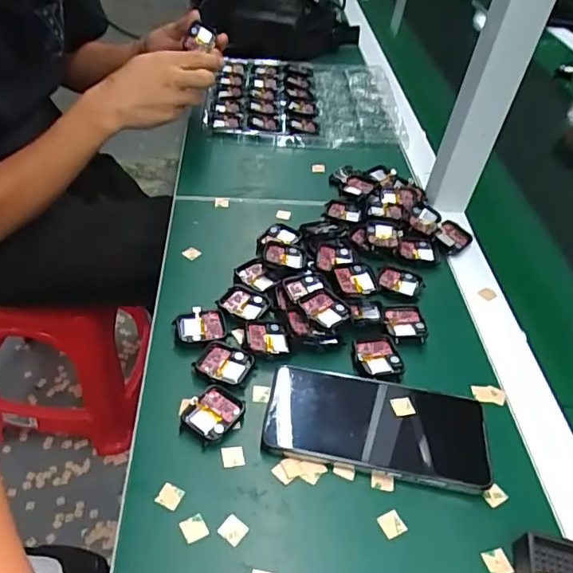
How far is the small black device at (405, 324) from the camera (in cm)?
47.8
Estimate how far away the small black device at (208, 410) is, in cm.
40.6
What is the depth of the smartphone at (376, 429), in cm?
40.2
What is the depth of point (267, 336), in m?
0.46
